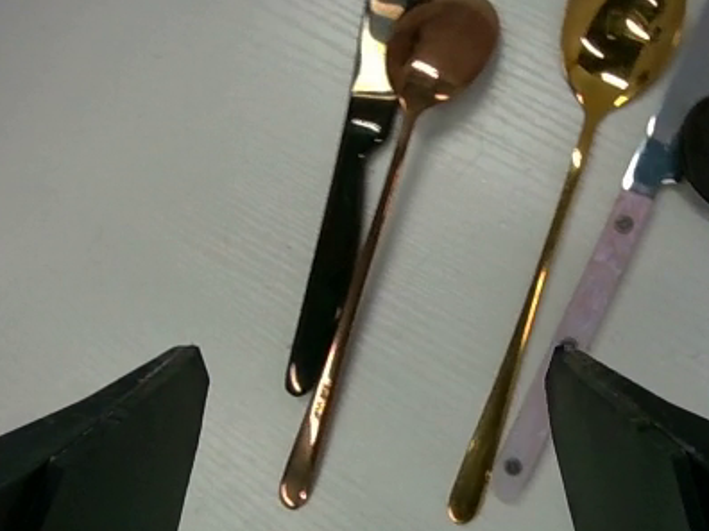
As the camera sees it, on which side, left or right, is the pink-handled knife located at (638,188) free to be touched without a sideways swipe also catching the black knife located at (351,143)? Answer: Right.
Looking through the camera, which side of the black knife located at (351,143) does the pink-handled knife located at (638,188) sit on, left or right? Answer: Right.
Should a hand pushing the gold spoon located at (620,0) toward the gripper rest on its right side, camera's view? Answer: Yes.
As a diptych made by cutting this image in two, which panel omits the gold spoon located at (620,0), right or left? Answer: Left.
